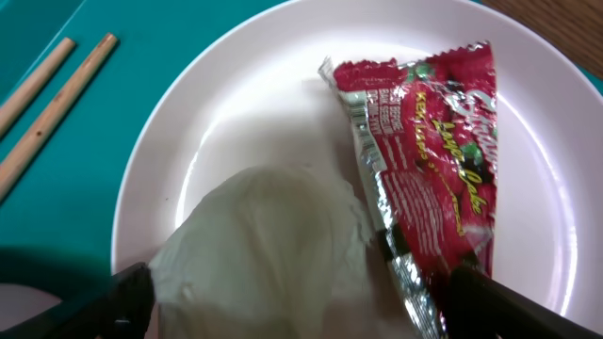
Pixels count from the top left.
Question: Which direction, left or right, would you tug the red-and-white snack wrapper at (419, 104) to get it nearer the middle of the image?
Answer: Left

Question: After the wrist spins the camera 360 degrees about its viewing axis, where does the red-and-white snack wrapper at (419, 104) appear, right or left?
Answer: Right

